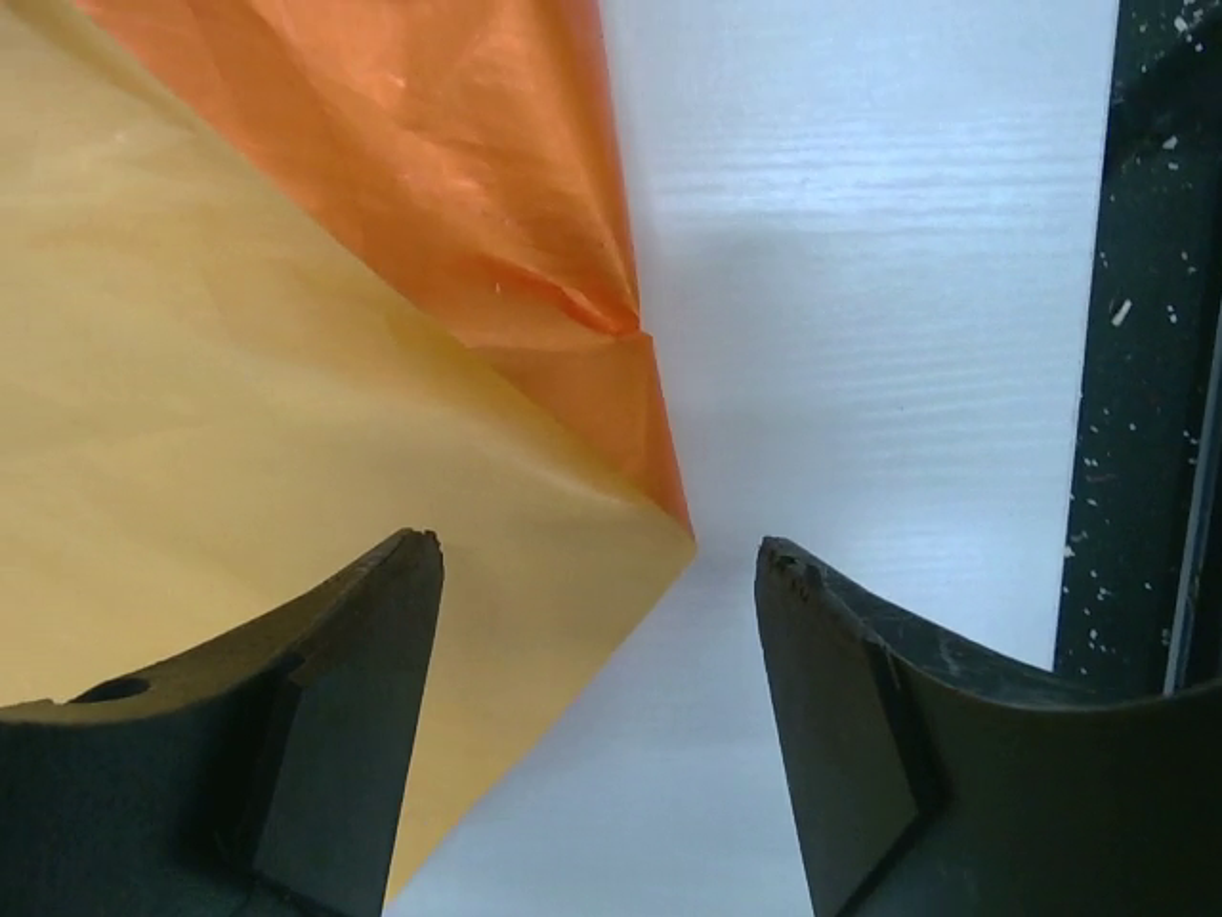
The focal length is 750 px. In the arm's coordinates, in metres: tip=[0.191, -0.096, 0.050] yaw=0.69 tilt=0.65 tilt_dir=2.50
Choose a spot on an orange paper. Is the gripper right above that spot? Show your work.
Orange paper: pixel (440, 132)
Where the gripper would land: (621, 507)
Error right in the image: about -0.035 m
Error up in the image: about 0.082 m
Image right, in the arm's axes = (cos(yaw), sin(yaw)) = (cos(0.69), sin(0.69)) = (0.771, 0.637)
Image up, in the arm's axes = (-sin(yaw), cos(yaw)) = (-0.637, 0.771)
Move = error right * image right + error up * image up = -0.035 * (0.771, 0.637) + 0.082 * (-0.637, 0.771) = (-0.079, 0.041) m
Goal = tip + move = (0.191, -0.096) + (-0.079, 0.041) = (0.112, -0.055) m
Length of the move = sqrt((-0.079)^2 + 0.041^2) = 0.089 m
Lined up (within 0.02 m)? 0.089 >= 0.02, so no
